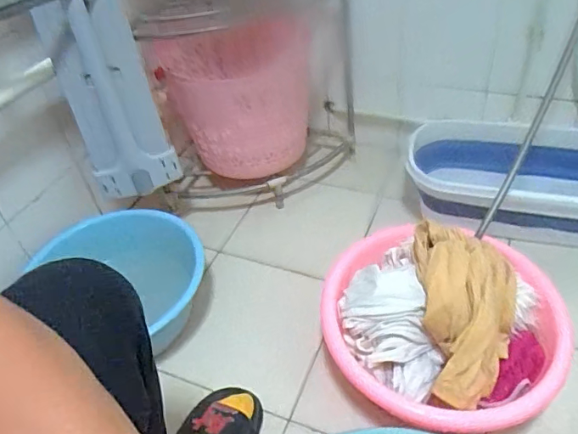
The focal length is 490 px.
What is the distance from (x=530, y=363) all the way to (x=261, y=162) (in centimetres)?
67.2

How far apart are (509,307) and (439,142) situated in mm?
490

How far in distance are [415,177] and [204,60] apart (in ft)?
1.952

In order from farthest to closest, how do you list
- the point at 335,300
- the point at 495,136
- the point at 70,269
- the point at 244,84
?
the point at 495,136 → the point at 244,84 → the point at 335,300 → the point at 70,269

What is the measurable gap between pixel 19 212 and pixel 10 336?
779 millimetres

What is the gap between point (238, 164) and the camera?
3.761 feet

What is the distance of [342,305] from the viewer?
0.825m

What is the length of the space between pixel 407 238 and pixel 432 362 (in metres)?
0.231

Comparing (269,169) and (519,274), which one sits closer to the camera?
(519,274)

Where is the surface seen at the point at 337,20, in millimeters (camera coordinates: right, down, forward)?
(116, -470, 1161)

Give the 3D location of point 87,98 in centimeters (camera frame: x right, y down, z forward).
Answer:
(-40.2, -23.7, 97.1)

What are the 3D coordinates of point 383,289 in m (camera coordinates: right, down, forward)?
(0.149, 0.114, 0.779)

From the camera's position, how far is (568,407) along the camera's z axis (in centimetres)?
79.8

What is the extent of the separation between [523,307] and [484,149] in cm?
44.8

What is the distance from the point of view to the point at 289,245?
1116mm

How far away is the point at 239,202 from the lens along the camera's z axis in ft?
4.023

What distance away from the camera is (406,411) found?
69.2 cm

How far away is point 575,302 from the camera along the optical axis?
44.26 inches

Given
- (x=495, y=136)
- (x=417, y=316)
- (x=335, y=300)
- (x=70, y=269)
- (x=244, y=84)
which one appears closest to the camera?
(x=70, y=269)

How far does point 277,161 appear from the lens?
112.7 cm

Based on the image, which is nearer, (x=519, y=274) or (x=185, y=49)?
(x=519, y=274)

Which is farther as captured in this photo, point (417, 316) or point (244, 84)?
point (244, 84)

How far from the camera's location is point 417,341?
0.761 meters
